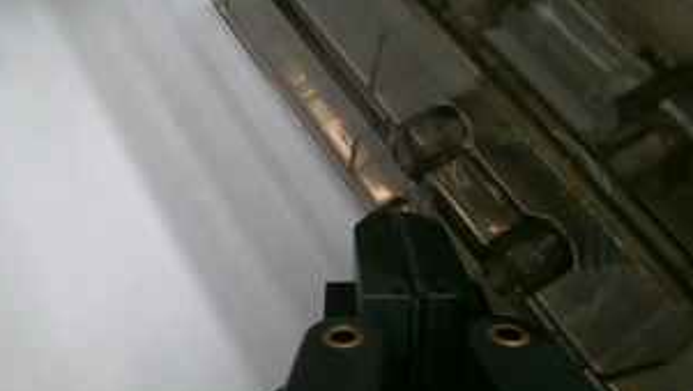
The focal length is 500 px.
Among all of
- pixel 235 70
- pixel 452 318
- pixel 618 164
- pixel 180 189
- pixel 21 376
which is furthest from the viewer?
pixel 235 70

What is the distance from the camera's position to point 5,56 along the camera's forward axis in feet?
0.491

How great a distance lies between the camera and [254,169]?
141 mm

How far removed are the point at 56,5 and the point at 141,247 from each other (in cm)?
8.9

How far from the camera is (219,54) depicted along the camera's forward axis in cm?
15.8

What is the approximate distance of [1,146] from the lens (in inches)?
5.35

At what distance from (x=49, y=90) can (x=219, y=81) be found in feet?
0.158

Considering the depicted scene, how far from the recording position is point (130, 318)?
0.388 feet

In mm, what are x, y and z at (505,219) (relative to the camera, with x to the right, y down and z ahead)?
(25, 4, 79)

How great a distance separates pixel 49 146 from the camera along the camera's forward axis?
0.137m

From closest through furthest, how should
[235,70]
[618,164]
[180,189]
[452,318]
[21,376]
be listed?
1. [618,164]
2. [452,318]
3. [21,376]
4. [180,189]
5. [235,70]

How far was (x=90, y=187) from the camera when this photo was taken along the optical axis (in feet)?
0.437

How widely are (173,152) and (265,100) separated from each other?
0.031 meters

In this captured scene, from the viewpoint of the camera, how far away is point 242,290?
0.124 metres

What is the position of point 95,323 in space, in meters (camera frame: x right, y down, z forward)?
(-0.059, 0.030, 0.117)

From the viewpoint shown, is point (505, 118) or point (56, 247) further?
point (56, 247)

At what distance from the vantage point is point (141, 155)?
0.456ft

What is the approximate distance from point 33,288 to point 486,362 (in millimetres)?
110

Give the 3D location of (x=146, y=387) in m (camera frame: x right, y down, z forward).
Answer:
(-0.046, 0.044, 0.112)

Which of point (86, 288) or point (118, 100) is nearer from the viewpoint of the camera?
point (86, 288)

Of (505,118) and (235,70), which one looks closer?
(505,118)

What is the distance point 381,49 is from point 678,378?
0.240 feet

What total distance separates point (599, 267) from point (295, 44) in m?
0.091
